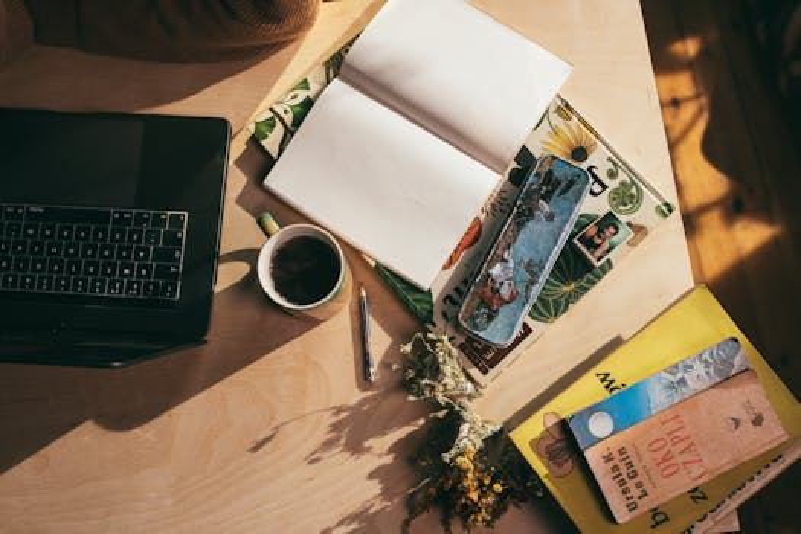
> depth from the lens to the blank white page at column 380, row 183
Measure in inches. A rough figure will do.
37
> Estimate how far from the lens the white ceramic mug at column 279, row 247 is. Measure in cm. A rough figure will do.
90
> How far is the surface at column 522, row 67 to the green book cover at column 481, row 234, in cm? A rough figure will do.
19
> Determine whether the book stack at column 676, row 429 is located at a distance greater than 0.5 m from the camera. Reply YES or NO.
YES
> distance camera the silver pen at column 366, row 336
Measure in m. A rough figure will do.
0.94
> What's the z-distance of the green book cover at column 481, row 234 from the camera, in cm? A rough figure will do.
96
